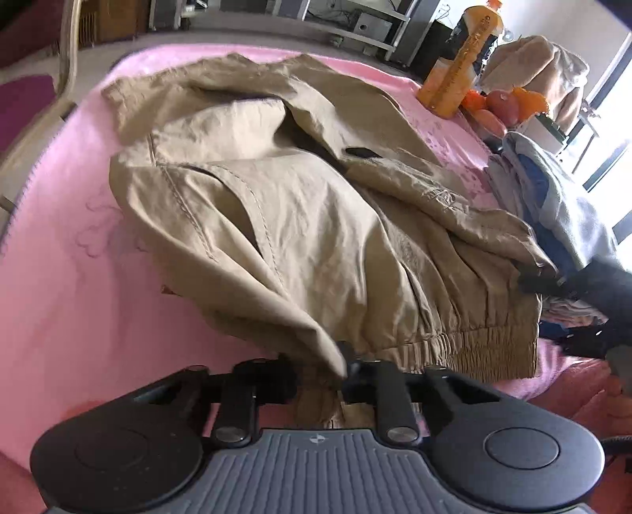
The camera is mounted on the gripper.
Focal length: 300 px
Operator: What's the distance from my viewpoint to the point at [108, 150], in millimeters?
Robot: 205
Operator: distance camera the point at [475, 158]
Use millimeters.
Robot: 393
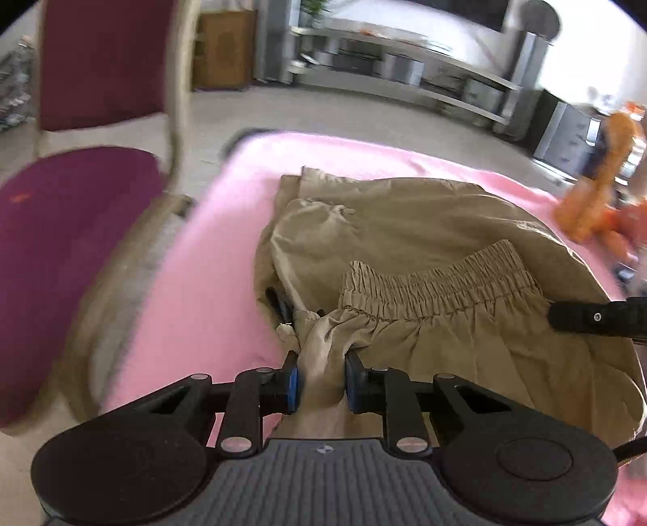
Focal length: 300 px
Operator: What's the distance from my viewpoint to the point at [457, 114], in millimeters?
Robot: 1848
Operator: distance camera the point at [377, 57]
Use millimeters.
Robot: 1617
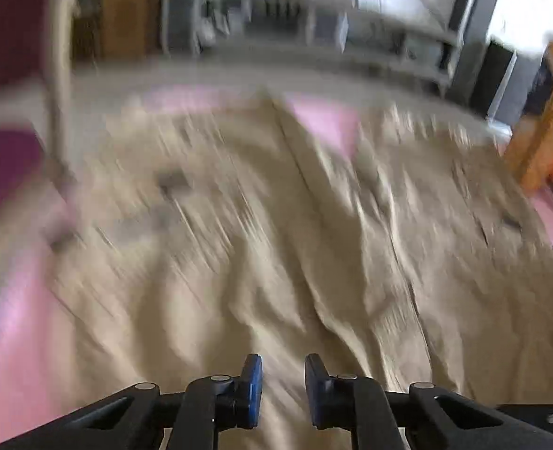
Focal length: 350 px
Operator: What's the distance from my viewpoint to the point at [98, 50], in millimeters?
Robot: 1789
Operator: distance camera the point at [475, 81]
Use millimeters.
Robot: 1926
